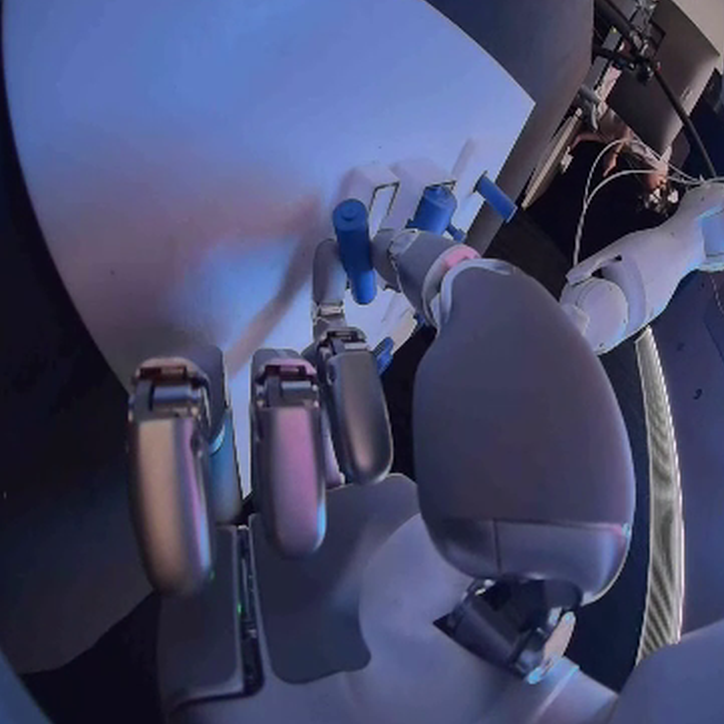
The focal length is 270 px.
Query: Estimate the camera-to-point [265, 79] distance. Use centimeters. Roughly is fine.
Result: 6cm
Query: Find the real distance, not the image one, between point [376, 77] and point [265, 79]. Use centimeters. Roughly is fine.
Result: 5cm
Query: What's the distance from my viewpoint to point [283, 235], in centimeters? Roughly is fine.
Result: 10cm
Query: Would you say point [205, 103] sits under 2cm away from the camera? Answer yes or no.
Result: no
